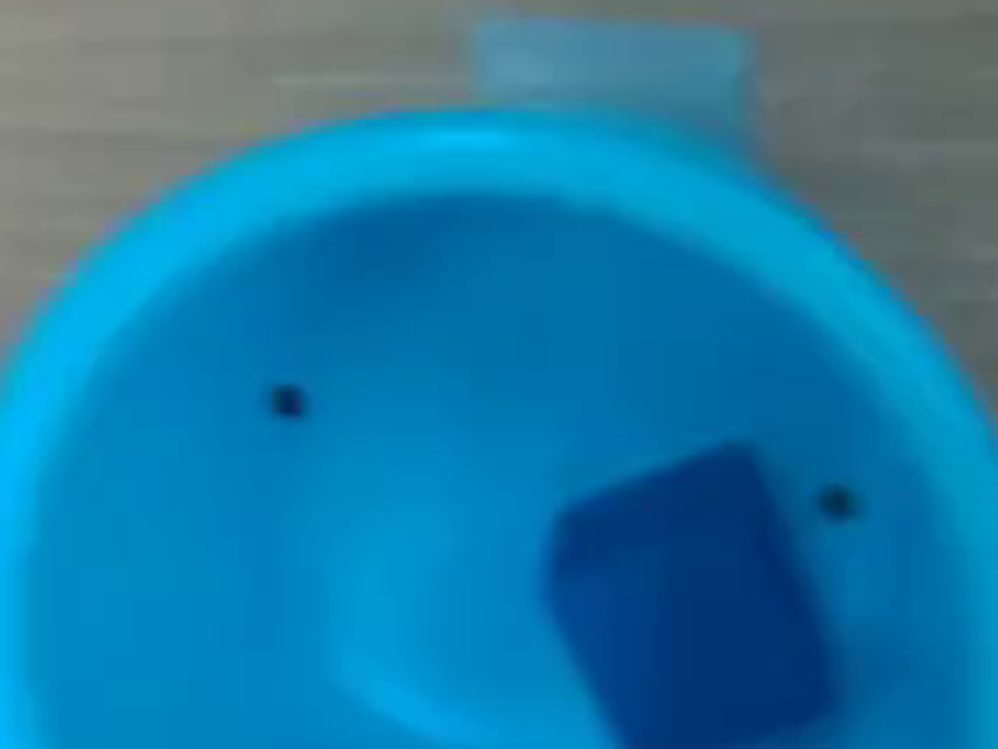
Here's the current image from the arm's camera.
the blue cube at 677,600 width ... 2.6 cm
the blue cube at 677,600 z distance from camera ... 23.2 cm
